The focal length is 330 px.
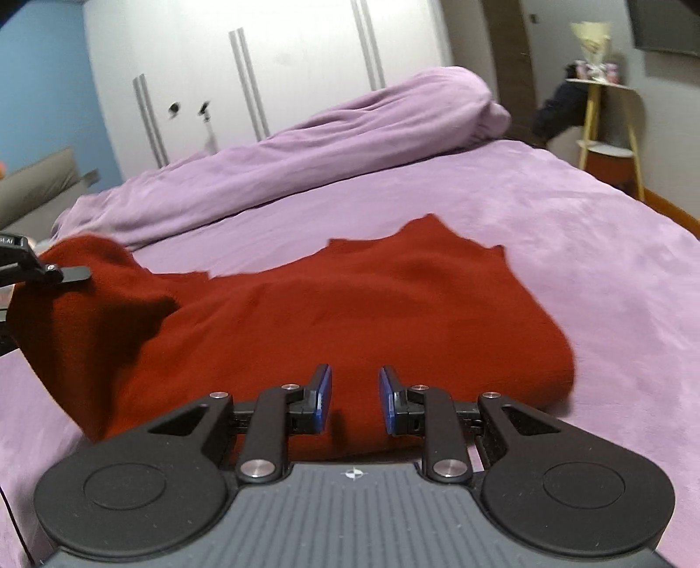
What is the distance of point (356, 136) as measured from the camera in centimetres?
69.0

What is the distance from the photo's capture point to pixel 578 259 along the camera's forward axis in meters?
0.264

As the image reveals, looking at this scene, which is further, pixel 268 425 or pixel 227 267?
pixel 227 267

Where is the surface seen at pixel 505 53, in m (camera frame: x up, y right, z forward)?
(2.510, 1.578, 2.384)

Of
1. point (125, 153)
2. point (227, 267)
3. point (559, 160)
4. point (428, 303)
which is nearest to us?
point (428, 303)

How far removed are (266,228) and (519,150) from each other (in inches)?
22.52

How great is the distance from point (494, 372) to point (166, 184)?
98.0cm

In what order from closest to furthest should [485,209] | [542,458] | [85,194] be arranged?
1. [542,458]
2. [485,209]
3. [85,194]

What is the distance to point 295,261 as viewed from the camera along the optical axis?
382 millimetres

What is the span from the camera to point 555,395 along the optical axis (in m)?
0.149

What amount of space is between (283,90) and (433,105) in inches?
59.99

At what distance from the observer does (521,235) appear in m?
0.325

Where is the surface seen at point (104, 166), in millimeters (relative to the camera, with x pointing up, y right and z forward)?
(971, -1861, 1751)

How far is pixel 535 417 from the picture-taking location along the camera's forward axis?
7.2 centimetres

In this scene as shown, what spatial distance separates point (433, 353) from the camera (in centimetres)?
18.2

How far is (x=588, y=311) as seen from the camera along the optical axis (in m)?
0.207

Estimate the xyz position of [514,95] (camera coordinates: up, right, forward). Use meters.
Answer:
(2.052, 1.650, 2.561)

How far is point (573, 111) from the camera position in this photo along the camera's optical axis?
1.450 m

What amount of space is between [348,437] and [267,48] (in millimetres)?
2260

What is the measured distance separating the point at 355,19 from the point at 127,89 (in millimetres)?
1701

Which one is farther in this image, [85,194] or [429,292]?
[85,194]

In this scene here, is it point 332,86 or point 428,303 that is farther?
point 332,86

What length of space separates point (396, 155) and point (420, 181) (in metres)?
0.157
